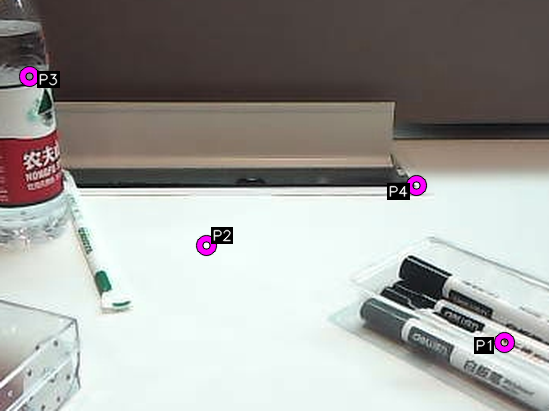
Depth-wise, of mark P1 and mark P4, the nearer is mark P1.
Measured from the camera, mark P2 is 53.8 cm away.
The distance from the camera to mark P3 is 47.9 cm.
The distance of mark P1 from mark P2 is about 22.9 cm.
